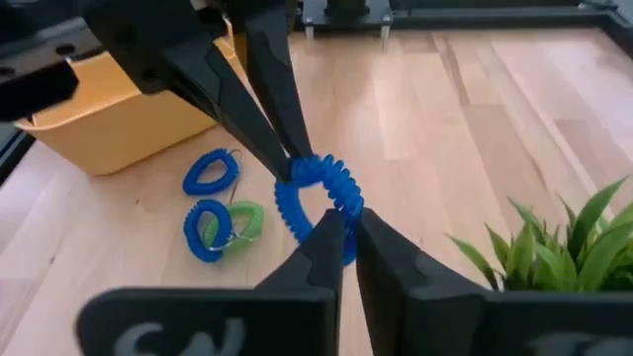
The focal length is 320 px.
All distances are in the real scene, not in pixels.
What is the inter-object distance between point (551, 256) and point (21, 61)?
210mm

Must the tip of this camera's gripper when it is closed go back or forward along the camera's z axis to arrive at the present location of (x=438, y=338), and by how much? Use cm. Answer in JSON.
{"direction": "back", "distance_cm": 6.0}

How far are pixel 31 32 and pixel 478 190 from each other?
314 mm

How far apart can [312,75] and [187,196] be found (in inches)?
8.54

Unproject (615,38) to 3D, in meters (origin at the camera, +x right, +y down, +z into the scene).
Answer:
(0.410, -0.192, 0.439)

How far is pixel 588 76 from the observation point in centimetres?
39.6

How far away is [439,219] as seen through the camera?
0.277 metres

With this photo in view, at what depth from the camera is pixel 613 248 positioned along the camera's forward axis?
119mm

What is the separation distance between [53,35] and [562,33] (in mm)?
588

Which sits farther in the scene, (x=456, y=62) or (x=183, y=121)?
(x=456, y=62)

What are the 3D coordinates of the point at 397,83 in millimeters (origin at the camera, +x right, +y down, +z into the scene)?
(100, -116, 396)

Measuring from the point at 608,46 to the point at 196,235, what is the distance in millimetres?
572

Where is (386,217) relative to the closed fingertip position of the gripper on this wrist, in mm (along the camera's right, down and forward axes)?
(50, 15, 170)

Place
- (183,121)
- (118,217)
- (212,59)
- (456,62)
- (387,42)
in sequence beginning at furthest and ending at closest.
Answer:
(387,42)
(456,62)
(183,121)
(118,217)
(212,59)

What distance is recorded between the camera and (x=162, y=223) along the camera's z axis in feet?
0.914

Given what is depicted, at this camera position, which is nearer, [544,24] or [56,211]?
[56,211]

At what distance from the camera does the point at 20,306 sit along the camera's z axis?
0.779 ft

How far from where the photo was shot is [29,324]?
0.229 metres

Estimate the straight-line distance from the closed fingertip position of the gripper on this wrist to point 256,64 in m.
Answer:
0.067

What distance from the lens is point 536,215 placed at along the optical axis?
27.7cm

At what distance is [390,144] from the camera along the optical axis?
0.332 meters

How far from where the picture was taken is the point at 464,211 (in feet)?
0.924

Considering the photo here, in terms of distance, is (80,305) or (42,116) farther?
(42,116)

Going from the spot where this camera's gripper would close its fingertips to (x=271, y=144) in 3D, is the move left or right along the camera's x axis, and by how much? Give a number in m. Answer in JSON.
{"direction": "left", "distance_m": 0.026}

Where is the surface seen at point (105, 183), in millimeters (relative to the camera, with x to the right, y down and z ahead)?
(-203, 5, 308)

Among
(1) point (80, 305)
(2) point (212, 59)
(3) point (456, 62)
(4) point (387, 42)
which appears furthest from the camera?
(4) point (387, 42)

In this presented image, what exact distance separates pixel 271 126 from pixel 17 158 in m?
0.362
